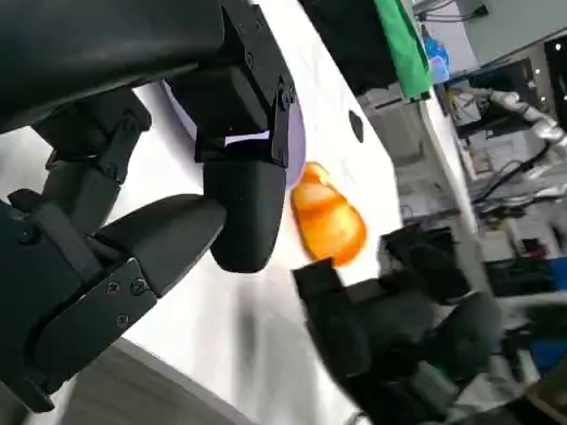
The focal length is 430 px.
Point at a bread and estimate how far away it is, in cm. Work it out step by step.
Pixel: (327, 218)
Edge pixels: (299, 234), (346, 198)
Apparent size = sqrt((346 - 299)^2 + (234 - 198)^2) = 59 px
Actual size: about 5.6 cm
Distance from the camera = focal length * actual size / apparent size = 430 * 5.6 / 59 = 40.8 cm
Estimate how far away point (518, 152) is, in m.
2.583
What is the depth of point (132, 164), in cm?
24.1
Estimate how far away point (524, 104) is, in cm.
187.3
